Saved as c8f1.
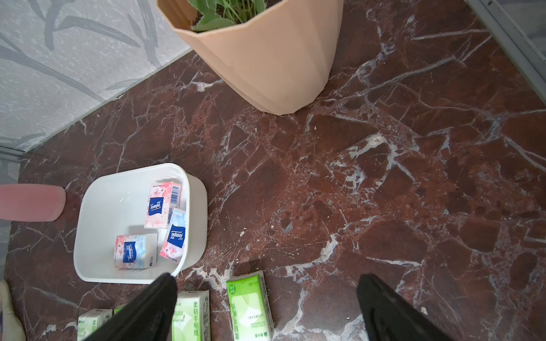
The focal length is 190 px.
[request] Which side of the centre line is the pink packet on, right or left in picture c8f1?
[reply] left
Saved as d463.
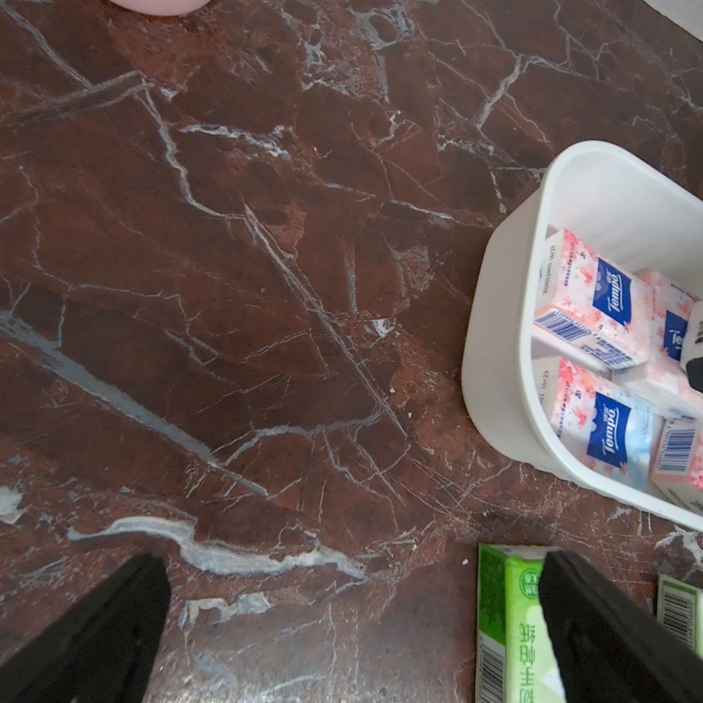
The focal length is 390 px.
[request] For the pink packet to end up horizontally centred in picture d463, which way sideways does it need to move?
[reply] left
